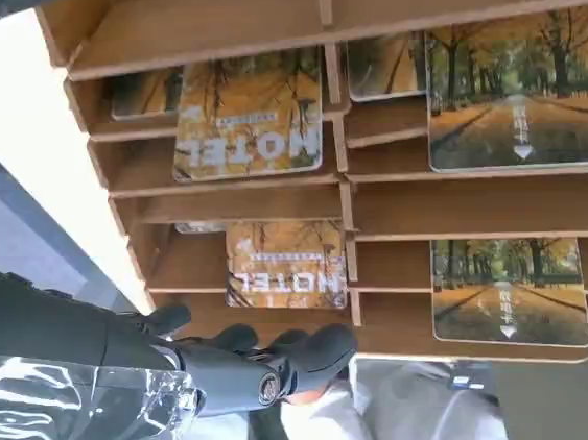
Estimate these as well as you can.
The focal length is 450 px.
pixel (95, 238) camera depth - 0.40 m
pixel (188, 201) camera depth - 0.21 m
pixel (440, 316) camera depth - 0.19 m
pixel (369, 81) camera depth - 0.16 m
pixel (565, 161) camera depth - 0.14 m
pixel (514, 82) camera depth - 0.15 m
